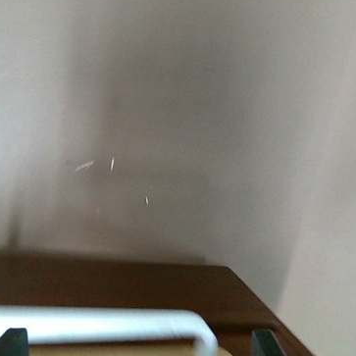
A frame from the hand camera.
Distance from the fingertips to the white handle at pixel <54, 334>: 7 cm.
